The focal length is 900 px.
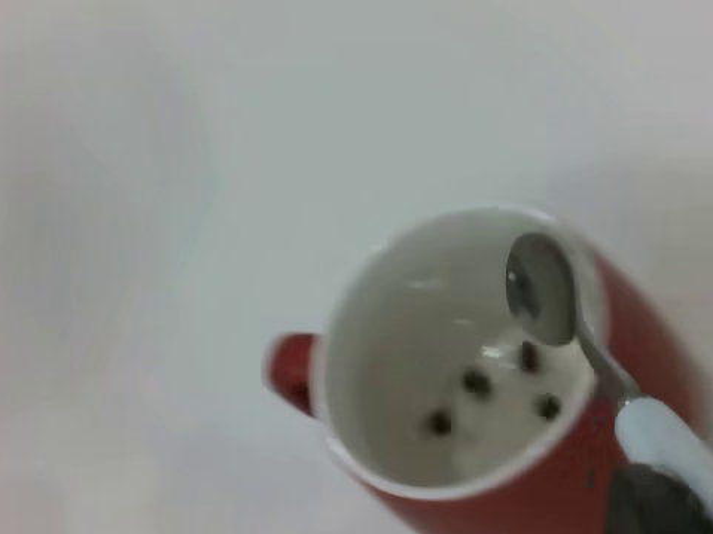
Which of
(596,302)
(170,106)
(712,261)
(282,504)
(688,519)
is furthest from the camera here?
(170,106)

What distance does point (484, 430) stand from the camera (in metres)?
0.268

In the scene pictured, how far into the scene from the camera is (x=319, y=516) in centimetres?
31.3

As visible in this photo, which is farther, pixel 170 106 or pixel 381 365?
pixel 170 106

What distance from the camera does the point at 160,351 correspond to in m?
0.386

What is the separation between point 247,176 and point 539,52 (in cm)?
13.7

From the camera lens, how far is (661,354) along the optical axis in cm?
22.4

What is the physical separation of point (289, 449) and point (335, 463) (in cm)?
2.1

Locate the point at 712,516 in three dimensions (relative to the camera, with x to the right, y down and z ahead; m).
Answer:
(0.043, 0.030, 0.111)

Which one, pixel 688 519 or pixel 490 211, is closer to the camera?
pixel 688 519

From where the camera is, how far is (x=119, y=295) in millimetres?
416

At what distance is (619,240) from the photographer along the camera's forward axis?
0.983ft

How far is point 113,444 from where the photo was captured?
1.241 ft

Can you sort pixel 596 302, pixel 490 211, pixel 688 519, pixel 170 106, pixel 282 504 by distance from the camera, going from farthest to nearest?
pixel 170 106 > pixel 282 504 > pixel 490 211 > pixel 596 302 > pixel 688 519

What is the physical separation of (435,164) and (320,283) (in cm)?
6.5

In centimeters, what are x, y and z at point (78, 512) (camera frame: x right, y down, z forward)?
(-11.4, 10.1, 37.2)

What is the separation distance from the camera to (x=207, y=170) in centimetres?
42.1

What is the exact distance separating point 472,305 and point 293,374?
55mm

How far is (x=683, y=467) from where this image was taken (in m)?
0.119

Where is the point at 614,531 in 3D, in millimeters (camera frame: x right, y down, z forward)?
(35, 36, 123)

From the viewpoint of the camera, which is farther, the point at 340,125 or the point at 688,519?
the point at 340,125

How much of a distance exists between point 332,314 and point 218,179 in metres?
0.193

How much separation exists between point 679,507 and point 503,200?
0.748 ft
